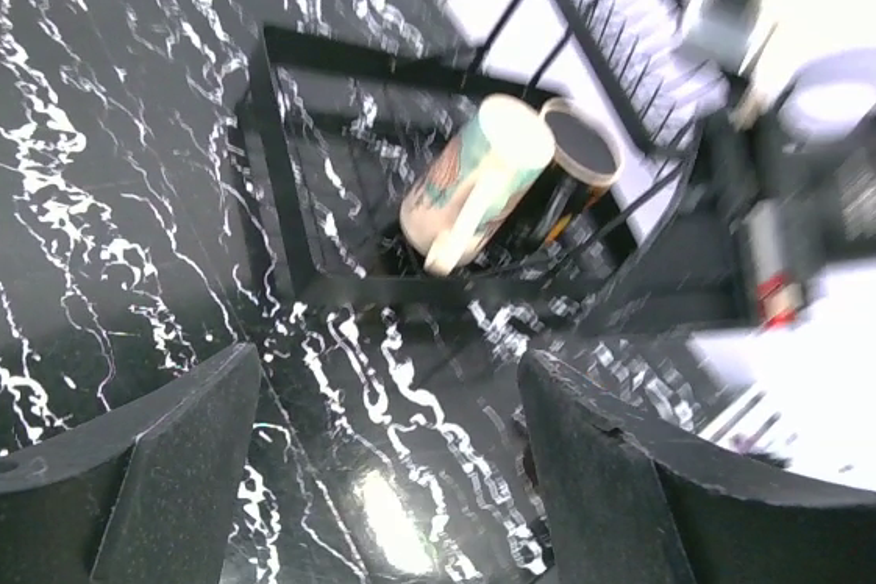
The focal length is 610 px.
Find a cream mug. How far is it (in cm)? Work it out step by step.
Pixel: (466, 194)
Edge pixels: (419, 252), (533, 110)
Span in pixels = sqrt((533 - 419)**2 + (252 - 110)**2) = 182 px
Physical span ~ 16.3 cm
Depth = focal length * physical span / span in pixels = 610 * 16.3 / 182 = 54.6 cm
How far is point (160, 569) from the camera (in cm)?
9.1
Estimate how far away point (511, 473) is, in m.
0.538
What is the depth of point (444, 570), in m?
0.467
